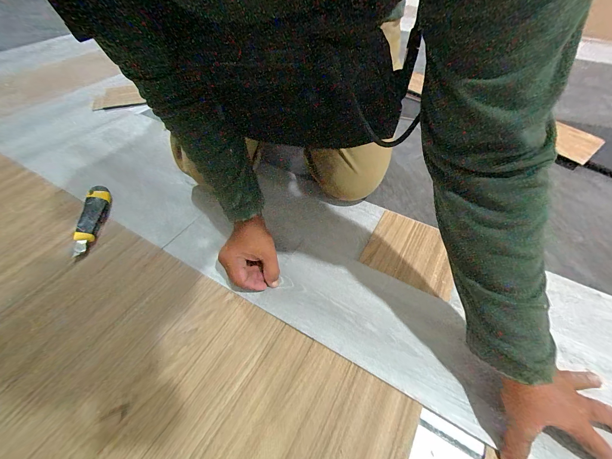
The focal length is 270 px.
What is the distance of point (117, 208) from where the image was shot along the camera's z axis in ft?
1.704

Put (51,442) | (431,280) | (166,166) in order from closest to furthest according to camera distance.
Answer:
1. (51,442)
2. (431,280)
3. (166,166)

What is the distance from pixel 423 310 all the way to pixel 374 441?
18.5 cm

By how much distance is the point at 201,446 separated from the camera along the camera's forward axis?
302mm

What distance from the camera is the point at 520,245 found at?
0.793 feet

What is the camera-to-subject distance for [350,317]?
0.391 meters

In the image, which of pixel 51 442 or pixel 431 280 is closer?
pixel 51 442

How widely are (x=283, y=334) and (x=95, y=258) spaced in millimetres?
344

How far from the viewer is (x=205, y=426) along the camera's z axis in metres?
0.314

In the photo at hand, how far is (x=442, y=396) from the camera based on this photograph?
1.079ft

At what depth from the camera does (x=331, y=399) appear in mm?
331

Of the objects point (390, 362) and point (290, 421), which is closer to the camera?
point (290, 421)

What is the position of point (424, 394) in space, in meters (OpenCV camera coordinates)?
(0.146, 0.204, 0.330)

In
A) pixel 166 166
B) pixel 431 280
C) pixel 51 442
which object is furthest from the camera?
pixel 166 166

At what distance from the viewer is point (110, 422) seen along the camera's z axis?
1.019ft

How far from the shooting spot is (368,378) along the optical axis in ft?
1.126

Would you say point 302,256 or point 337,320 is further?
point 302,256

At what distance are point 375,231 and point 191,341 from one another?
1.162 feet

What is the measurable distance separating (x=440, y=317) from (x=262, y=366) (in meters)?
0.266

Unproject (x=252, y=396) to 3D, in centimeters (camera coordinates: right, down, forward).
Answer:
(-6.6, 20.8, 33.3)

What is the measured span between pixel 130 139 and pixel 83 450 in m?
0.676

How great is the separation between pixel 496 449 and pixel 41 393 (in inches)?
22.00

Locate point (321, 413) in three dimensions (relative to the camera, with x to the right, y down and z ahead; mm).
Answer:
(18, 221, 322)
